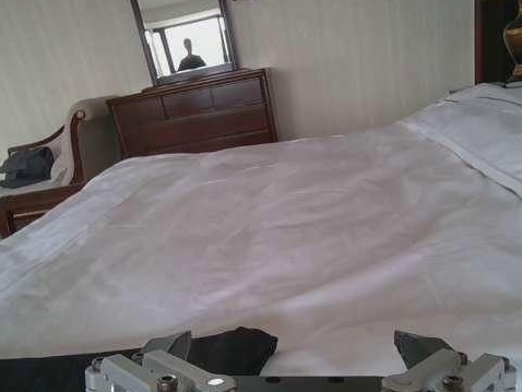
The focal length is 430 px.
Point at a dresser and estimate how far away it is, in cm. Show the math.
Location: (221, 111)
Endpoints: (116, 127), (269, 104)
Apparent size = √((269 - 116)² + (127 - 104)²) = 155 px
Physical size ≈ 113.3 cm
Depth = focal length · physical size / apparent size = 430 · 113.3 / 155 = 314.3 cm
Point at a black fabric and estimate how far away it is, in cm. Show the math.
Location: (27, 166)
Endpoints: (1, 173), (54, 160)
Apparent size = √((54 - 1)² + (173 - 160)²) = 55 px
Physical size ≈ 41.6 cm
Depth = focal length · physical size / apparent size = 430 · 41.6 / 55 = 325.2 cm
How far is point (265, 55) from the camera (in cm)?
331.8
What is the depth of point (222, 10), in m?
3.163
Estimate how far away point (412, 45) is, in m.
3.235
